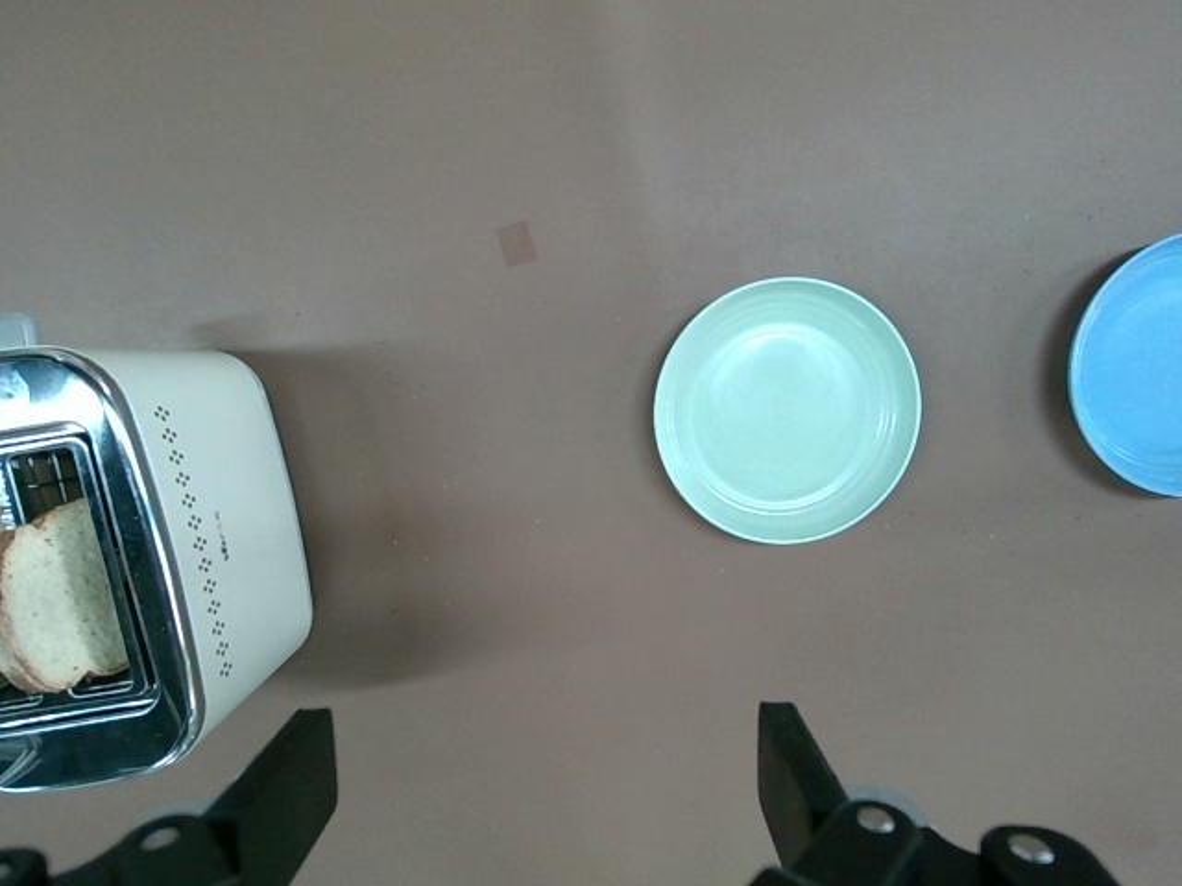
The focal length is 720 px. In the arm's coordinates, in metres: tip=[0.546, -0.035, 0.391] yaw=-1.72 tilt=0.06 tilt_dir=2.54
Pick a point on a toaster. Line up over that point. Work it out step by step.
Toaster: pixel (161, 438)
Going straight down, the gripper lands at: (596, 459)
Offset right in the image ≈ -0.243 m
Offset up in the image ≈ 0.041 m
Image right, in the arm's axes = (cos(yaw), sin(yaw)) = (cos(-1.72), sin(-1.72)) = (-0.149, -0.989)
Image up, in the arm's axes = (-sin(yaw), cos(yaw)) = (0.989, -0.149)
Move = offset right · image right + offset up · image up = -0.243 · (-0.149, -0.989) + 0.041 · (0.989, -0.149) = (0.077, 0.234) m
Goal = tip + move = (0.546, -0.035) + (0.077, 0.234) = (0.623, 0.199) m
Length of the move = √(0.077² + 0.234²) = 0.246 m
Already lined up (within 0.02 m)? 0.246 ≥ 0.02, so no
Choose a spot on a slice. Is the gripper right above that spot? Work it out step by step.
Slice: pixel (60, 622)
Going straight down, the gripper lands at: (596, 459)
Offset right in the image ≈ -0.289 m
Offset up in the image ≈ -0.056 m
Image right, in the arm's axes = (cos(yaw), sin(yaw)) = (cos(-1.72), sin(-1.72)) = (-0.149, -0.989)
Image up, in the arm's axes = (-sin(yaw), cos(yaw)) = (0.989, -0.149)
Move = offset right · image right + offset up · image up = -0.289 · (-0.149, -0.989) + (-0.056) · (0.989, -0.149) = (-0.012, 0.294) m
Goal = tip + move = (0.546, -0.035) + (-0.012, 0.294) = (0.534, 0.259) m
Length of the move = √((-0.012)² + 0.294²) = 0.294 m
Lined up (within 0.02 m)? 0.294 ≥ 0.02, so no
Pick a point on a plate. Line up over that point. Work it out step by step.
Plate: pixel (785, 410)
Going straight down, the gripper lands at: (596, 459)
Offset right in the image ≈ 0.145 m
Offset up in the image ≈ 0.036 m
Image right, in the arm's axes = (cos(yaw), sin(yaw)) = (cos(-1.72), sin(-1.72)) = (-0.149, -0.989)
Image up, in the arm's axes = (-sin(yaw), cos(yaw)) = (0.989, -0.149)
Move = offset right · image right + offset up · image up = 0.145 · (-0.149, -0.989) + 0.036 · (0.989, -0.149) = (0.014, -0.149) m
Goal = tip + move = (0.546, -0.035) + (0.014, -0.149) = (0.560, -0.184) m
Length of the move = √(0.014² + (-0.149)²) = 0.150 m
Already lined up (within 0.02 m)? 0.150 ≥ 0.02, so no
